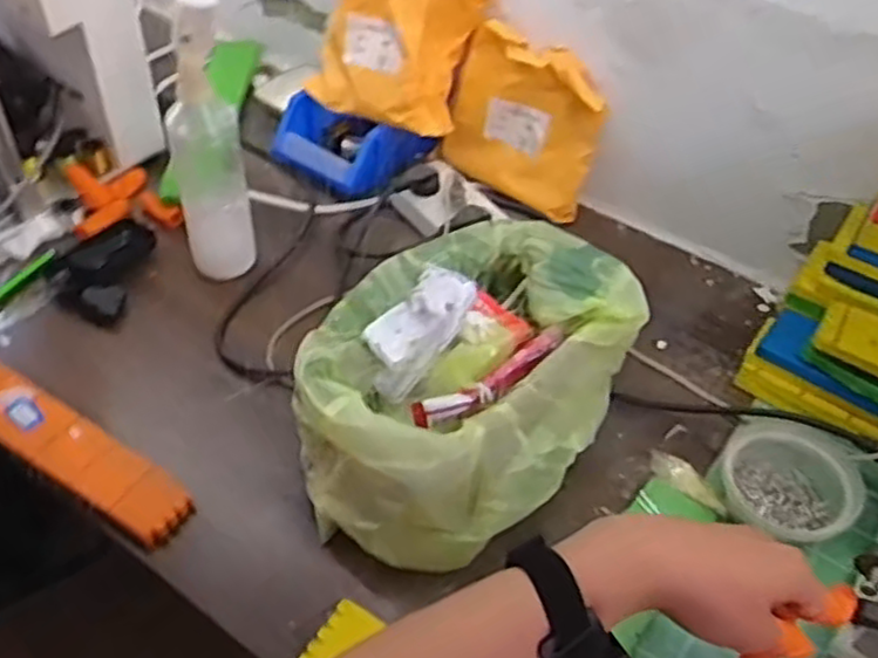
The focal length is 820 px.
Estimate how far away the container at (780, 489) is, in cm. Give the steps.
Edges: (718, 485), (866, 486)
Actual size ~ 11.3 cm
Apparent size = sqrt((866 - 718)**2 + (486 - 485)**2) = 148 px
Depth = focal length * actual size / apparent size = 820 * 11.3 / 148 = 62.6 cm
